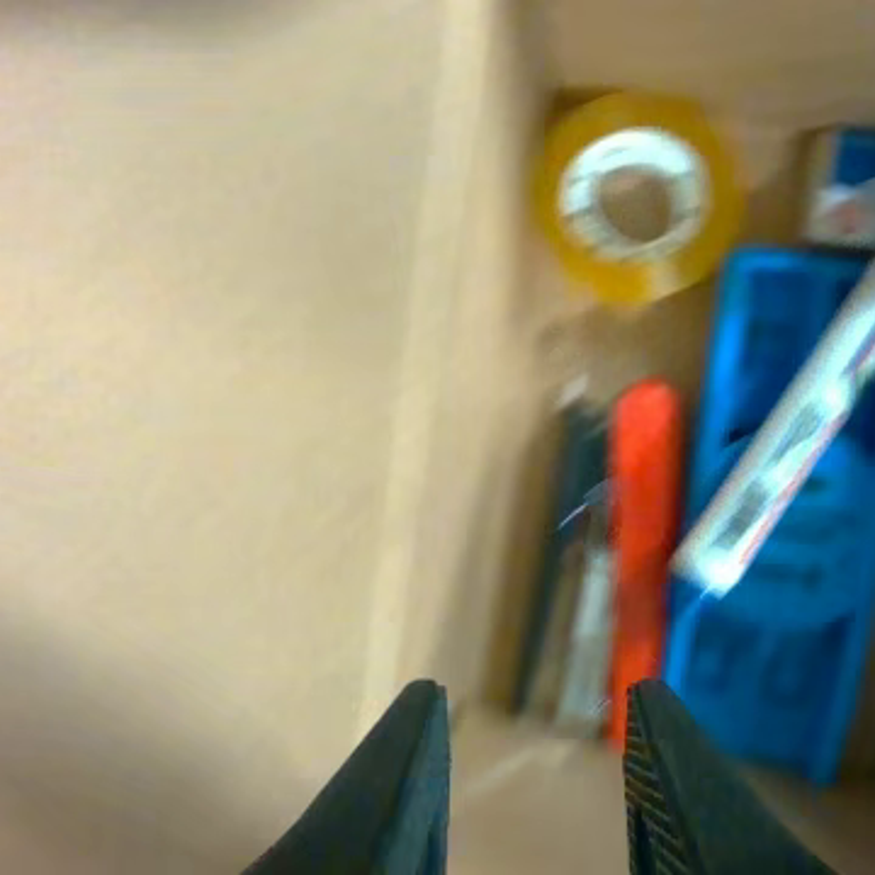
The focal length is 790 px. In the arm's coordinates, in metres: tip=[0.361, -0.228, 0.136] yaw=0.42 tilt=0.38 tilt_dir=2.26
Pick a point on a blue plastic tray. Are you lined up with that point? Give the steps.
Blue plastic tray: pixel (769, 645)
Where the gripper would land: (590, 523)
Error right in the image: about 0.049 m
Error up in the image: about -0.033 m
Image right, in the arm's axes = (cos(yaw), sin(yaw)) = (cos(0.42), sin(0.42)) = (0.913, 0.408)
Image up, in the arm's axes = (-sin(yaw), cos(yaw)) = (-0.408, 0.913)
Move = error right * image right + error up * image up = 0.049 * (0.913, 0.408) + (-0.033) * (-0.408, 0.913) = (0.058, -0.010) m
Goal = tip + move = (0.361, -0.228) + (0.058, -0.010) = (0.419, -0.238) m
Length of the move = sqrt(0.058^2 + (-0.010)^2) = 0.059 m
Lined up (within 0.02 m)? 0.059 >= 0.02, so no
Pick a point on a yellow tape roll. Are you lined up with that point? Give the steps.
Yellow tape roll: pixel (638, 205)
Where the gripper would land: (590, 523)
Error right in the image: about 0.011 m
Error up in the image: about 0.088 m
Image right, in the arm's axes = (cos(yaw), sin(yaw)) = (cos(0.42), sin(0.42)) = (0.913, 0.408)
Image up, in the arm's axes = (-sin(yaw), cos(yaw)) = (-0.408, 0.913)
Move = error right * image right + error up * image up = 0.011 * (0.913, 0.408) + 0.088 * (-0.408, 0.913) = (-0.026, 0.085) m
Goal = tip + move = (0.361, -0.228) + (-0.026, 0.085) = (0.335, -0.143) m
Length of the move = sqrt((-0.026)^2 + 0.085^2) = 0.089 m
Lined up (within 0.02 m)? 0.089 >= 0.02, so no
